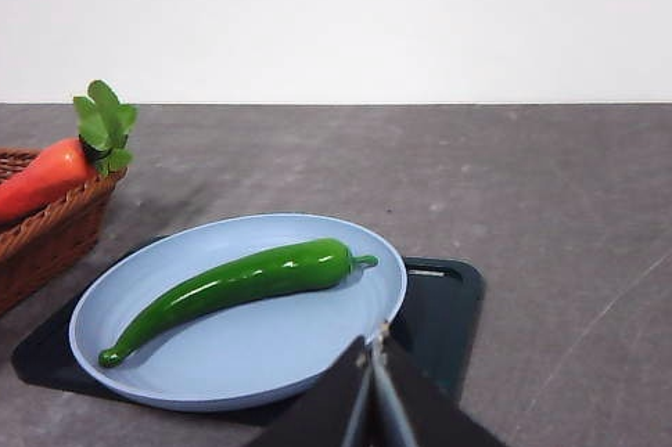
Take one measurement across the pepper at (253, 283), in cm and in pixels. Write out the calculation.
Physical span ~ 14.3 cm
Endpoints: (123, 331), (348, 249)
Span in the image = sqrt((348 - 123)**2 + (331 - 249)**2) = 239 px
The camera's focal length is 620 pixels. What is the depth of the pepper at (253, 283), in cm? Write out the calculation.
Depth = focal length * physical span / span in the image = 620 * 14.3 / 239 = 37.1 cm
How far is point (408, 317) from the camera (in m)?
0.387
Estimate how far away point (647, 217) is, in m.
0.477
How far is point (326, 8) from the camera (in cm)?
73.0
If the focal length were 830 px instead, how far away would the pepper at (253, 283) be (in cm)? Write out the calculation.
Depth = focal length * physical span / span in the image = 830 * 14.3 / 239 = 49.7 cm
